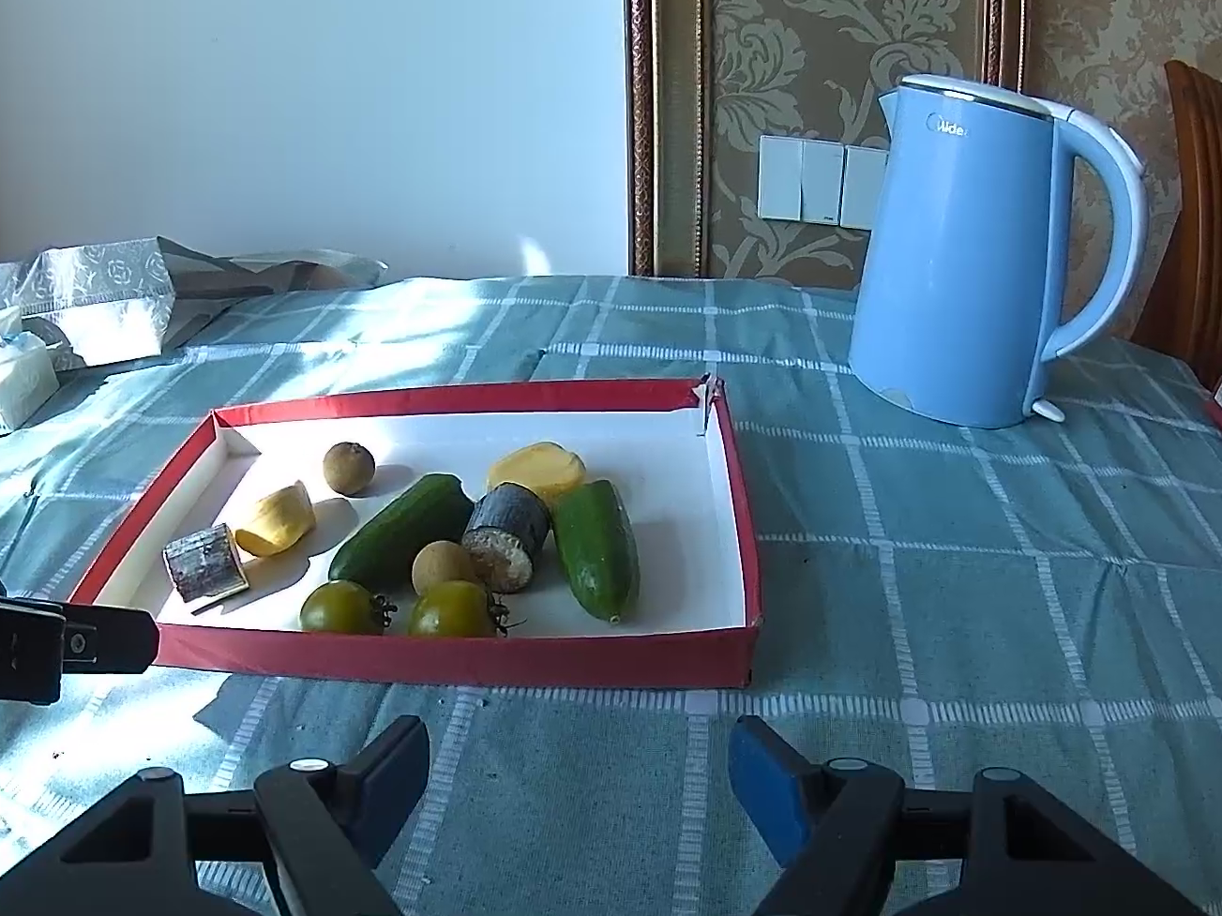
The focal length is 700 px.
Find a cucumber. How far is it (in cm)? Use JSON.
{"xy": [594, 535], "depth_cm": 29.3}
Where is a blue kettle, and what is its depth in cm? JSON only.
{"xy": [958, 333], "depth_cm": 39.5}
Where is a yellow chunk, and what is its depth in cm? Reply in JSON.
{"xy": [541, 468], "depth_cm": 34.1}
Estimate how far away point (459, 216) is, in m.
0.73
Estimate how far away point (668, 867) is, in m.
0.21
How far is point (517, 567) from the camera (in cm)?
30.2
